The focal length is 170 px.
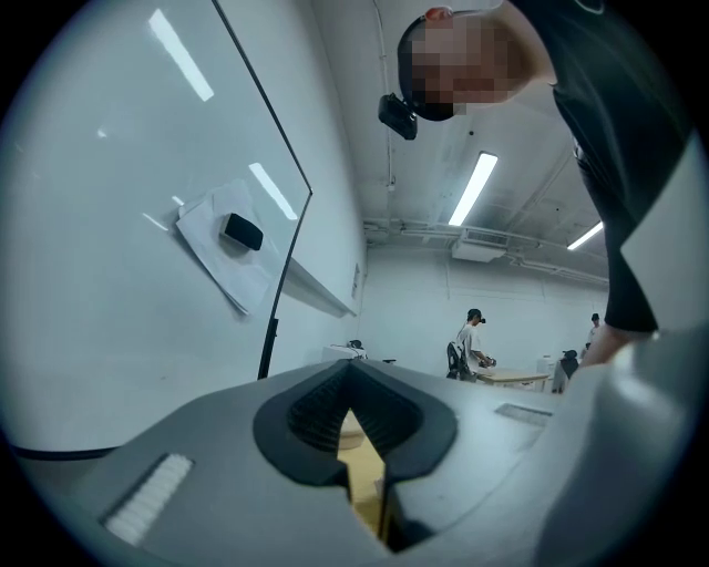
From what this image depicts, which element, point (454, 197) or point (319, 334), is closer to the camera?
point (319, 334)

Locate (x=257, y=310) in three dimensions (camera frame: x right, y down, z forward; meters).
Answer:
(-0.285, 0.087, 0.458)

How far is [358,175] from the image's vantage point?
2.059 metres

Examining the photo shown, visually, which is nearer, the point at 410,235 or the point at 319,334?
the point at 319,334

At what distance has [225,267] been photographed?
33.3 cm

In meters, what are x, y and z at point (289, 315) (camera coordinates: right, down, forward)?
(-0.470, 0.249, 1.188)

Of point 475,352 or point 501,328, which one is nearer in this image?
point 475,352

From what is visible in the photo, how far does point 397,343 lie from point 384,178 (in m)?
2.750

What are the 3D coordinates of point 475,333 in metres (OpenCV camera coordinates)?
(1.621, 0.692, 1.870)

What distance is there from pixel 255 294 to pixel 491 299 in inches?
155.84

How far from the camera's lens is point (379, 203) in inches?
97.97

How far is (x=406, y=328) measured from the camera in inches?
118.76

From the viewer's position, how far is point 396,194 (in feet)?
8.060

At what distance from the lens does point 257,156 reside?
1.199 feet

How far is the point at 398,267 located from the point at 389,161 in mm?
2127

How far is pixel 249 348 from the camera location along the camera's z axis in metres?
0.430

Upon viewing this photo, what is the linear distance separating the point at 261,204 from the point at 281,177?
146 millimetres

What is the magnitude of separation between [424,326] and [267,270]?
309.2 centimetres

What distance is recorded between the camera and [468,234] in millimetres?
2555

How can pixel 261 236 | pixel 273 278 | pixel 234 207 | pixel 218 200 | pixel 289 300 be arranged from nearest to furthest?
pixel 218 200 → pixel 234 207 → pixel 261 236 → pixel 273 278 → pixel 289 300

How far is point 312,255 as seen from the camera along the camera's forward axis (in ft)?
3.688

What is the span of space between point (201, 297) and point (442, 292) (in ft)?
11.498

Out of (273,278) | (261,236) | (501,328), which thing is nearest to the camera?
(261,236)
